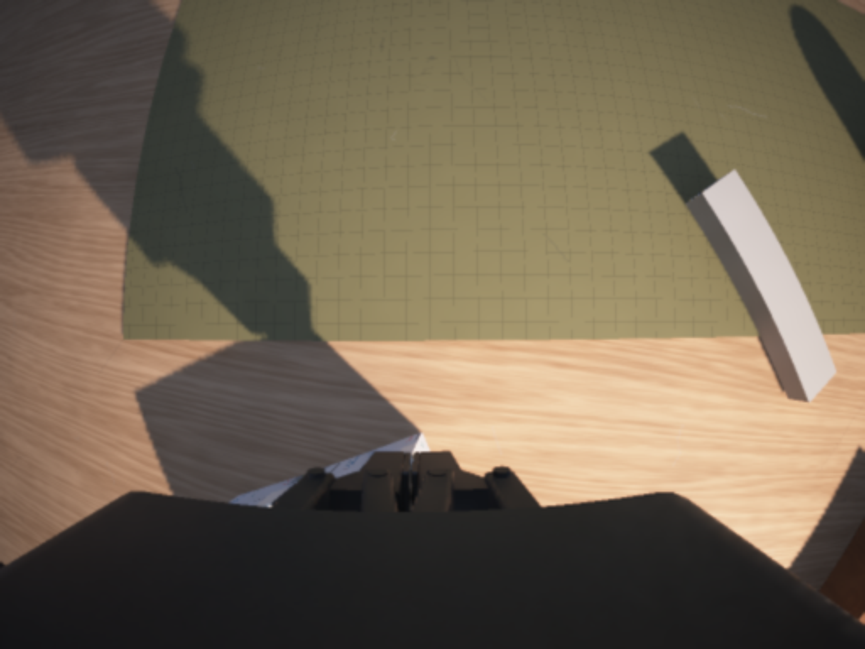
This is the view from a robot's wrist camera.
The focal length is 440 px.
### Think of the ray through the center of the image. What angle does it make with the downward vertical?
4 degrees

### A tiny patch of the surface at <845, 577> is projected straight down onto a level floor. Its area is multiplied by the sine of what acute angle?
0 degrees

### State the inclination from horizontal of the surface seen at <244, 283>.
0 degrees

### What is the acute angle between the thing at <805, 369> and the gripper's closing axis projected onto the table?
58 degrees

